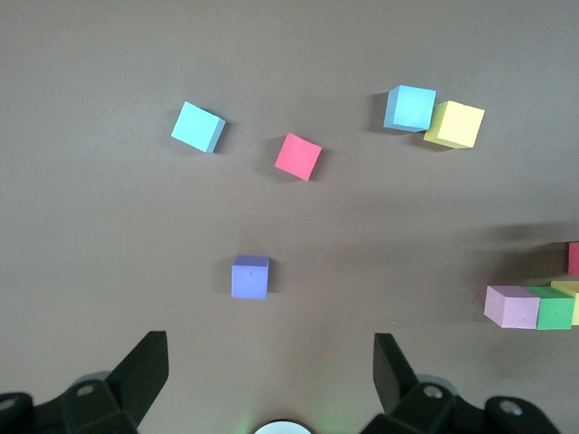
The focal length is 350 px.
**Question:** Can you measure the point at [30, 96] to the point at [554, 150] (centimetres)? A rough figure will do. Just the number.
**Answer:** 93

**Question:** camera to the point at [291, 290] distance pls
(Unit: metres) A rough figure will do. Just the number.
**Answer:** 0.67

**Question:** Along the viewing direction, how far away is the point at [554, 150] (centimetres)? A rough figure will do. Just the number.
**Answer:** 63

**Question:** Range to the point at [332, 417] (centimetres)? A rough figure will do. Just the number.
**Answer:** 72

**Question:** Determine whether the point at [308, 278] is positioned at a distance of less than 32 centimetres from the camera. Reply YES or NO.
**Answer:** NO

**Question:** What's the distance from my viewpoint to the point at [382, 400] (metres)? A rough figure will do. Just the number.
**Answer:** 0.14

